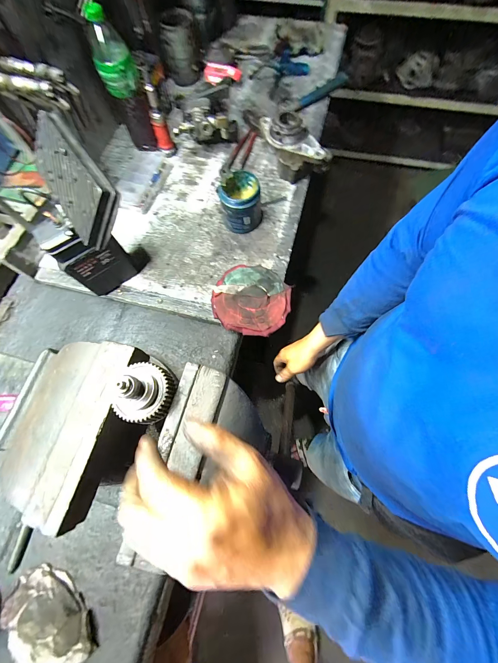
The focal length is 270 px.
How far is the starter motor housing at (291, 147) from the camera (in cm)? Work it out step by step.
Edge pixels: (263, 116), (295, 183)
True span: about 18.1 cm
Apparent span = sqrt((295 - 263)^2 + (183 - 116)^2) = 74 px
Distance from the camera = focal length * true span / apparent span = 270 * 18.1 / 74 = 66.0 cm
